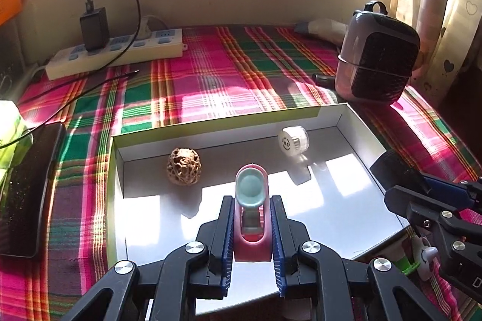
> Before the grasp: does the small white roll fit within a 2.6 inches grip aperture? True or false?
true
> Is the small white roll nearer the camera than the power strip, or is it the reverse?
the small white roll
